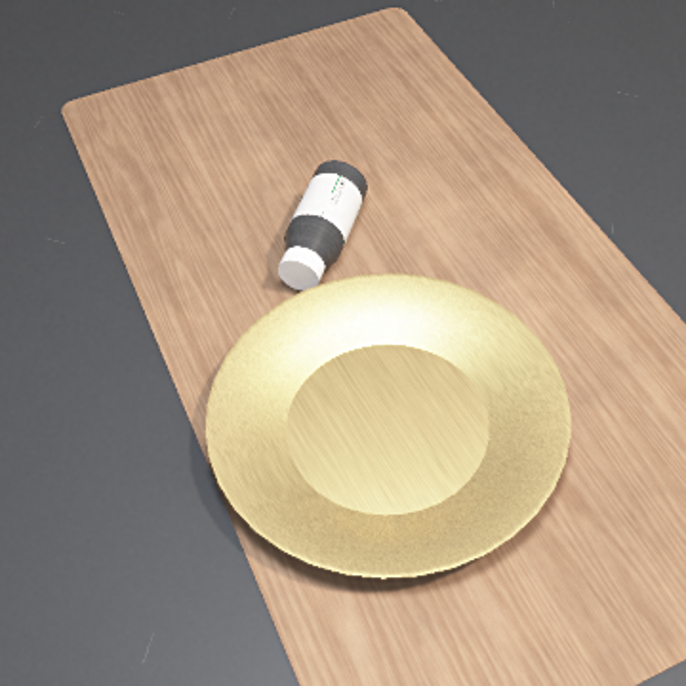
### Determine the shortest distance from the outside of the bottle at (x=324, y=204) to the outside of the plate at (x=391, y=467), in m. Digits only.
0.006

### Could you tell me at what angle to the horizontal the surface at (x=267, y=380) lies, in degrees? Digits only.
23

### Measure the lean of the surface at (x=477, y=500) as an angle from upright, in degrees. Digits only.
69

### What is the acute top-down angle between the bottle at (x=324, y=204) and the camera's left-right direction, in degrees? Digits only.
73

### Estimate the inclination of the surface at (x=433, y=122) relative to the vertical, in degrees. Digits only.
90

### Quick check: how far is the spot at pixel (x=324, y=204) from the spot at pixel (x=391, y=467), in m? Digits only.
0.201

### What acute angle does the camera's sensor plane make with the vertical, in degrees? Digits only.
52

